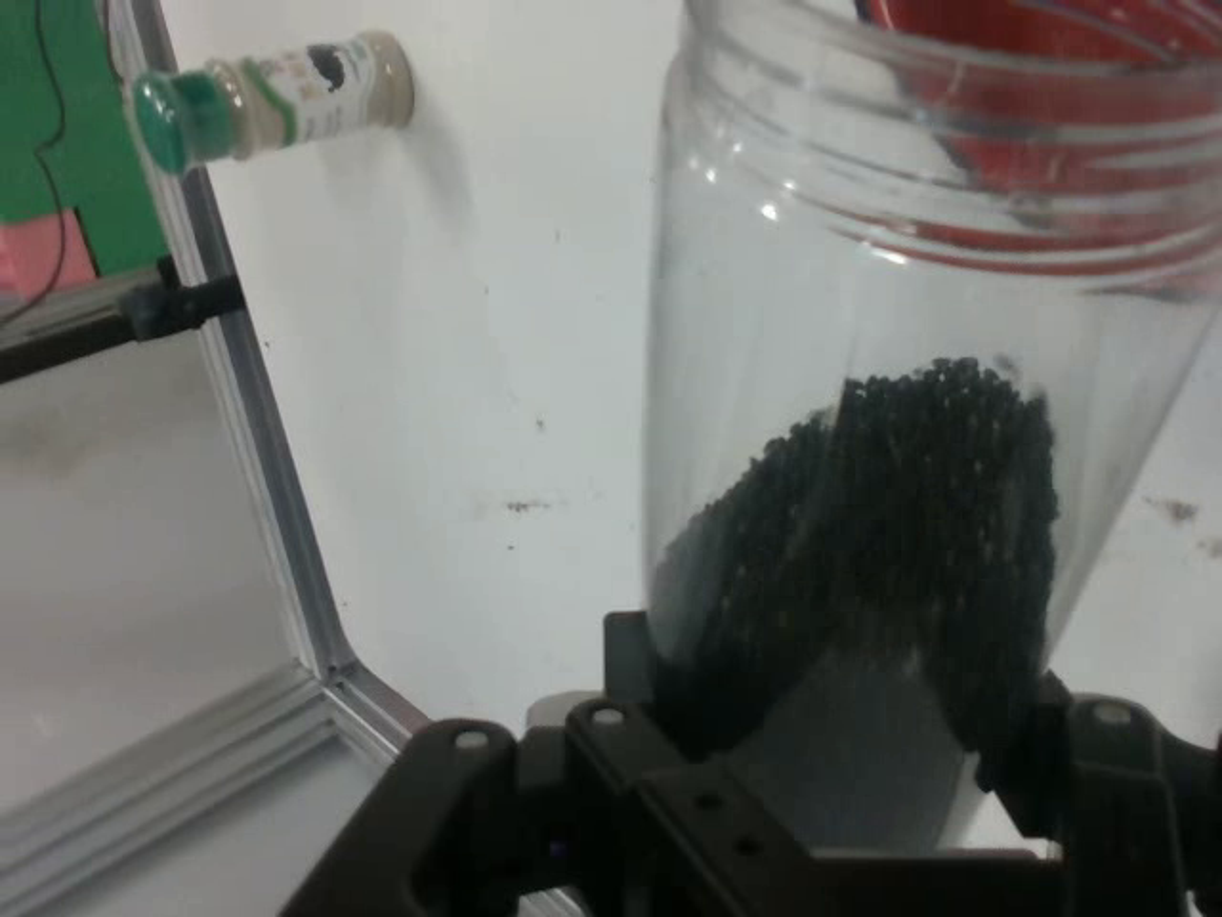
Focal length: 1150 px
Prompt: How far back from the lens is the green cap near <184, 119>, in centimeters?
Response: Maybe 42.5cm.

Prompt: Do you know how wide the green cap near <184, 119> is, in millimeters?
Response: roughly 36mm

